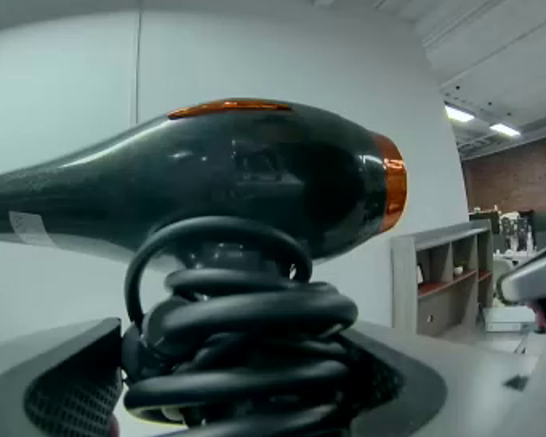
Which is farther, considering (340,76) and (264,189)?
(340,76)

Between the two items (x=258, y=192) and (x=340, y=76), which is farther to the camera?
(x=340, y=76)

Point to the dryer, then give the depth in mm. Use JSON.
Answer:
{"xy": [212, 181], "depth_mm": 97}

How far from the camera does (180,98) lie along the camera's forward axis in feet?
2.770

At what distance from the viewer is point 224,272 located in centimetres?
9.2

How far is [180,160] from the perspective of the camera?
93 millimetres

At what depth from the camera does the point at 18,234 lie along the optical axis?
0.081 metres

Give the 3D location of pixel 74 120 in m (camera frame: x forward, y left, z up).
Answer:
(0.666, 0.730, 0.372)

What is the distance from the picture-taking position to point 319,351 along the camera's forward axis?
97mm

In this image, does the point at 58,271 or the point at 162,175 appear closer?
the point at 162,175

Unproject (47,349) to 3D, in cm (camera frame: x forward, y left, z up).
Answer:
(6.1, 8.3, -5.4)

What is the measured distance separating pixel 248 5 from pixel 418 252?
159.3 centimetres

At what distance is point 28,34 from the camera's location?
1.838ft

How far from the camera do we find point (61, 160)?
85 mm

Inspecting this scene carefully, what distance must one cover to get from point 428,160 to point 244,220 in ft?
5.470

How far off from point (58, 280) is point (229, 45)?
1.220m

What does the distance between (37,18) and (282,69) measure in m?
1.255

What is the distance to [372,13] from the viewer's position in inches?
55.66
